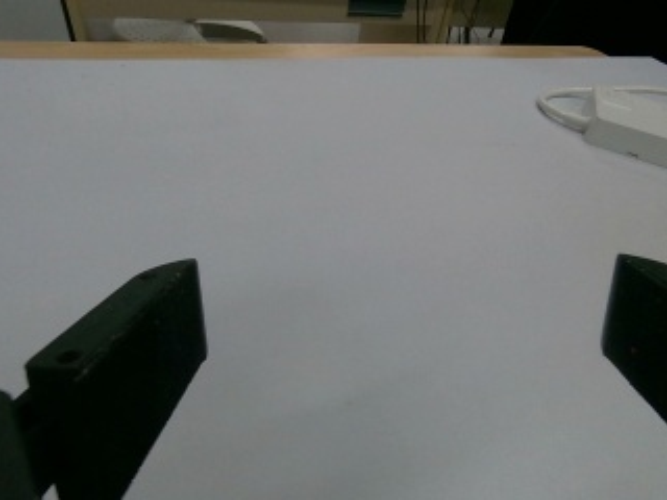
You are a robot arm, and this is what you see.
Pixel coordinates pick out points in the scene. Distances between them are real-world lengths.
the point at (374, 276) to the point at (605, 238) straight line = 16.1 cm.
farther object (the point at (430, 326) | the point at (403, 240)) = The point at (403, 240).
the point at (488, 98) vs the point at (640, 409) farther = The point at (488, 98).
lens-to-point at (38, 309) distance = 19.0 cm.
